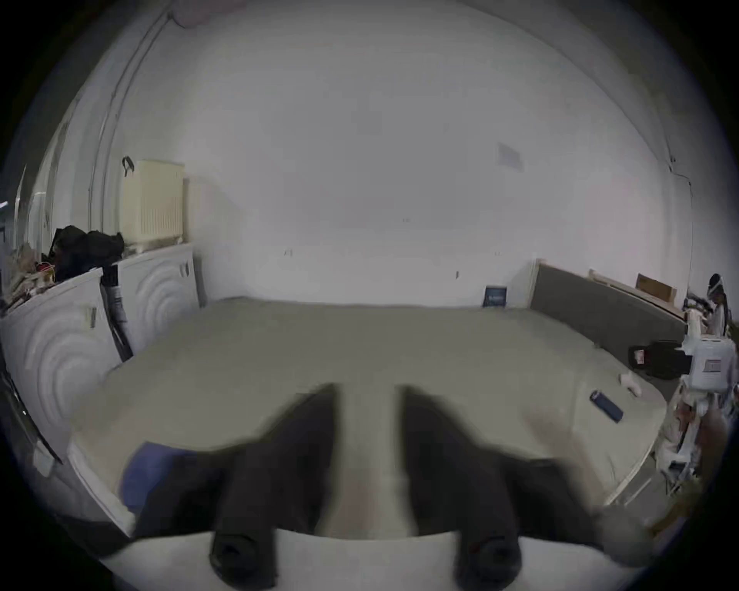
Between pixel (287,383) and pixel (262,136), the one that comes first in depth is pixel (287,383).
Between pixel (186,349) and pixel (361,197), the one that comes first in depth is pixel (186,349).
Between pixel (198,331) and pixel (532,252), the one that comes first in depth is pixel (198,331).
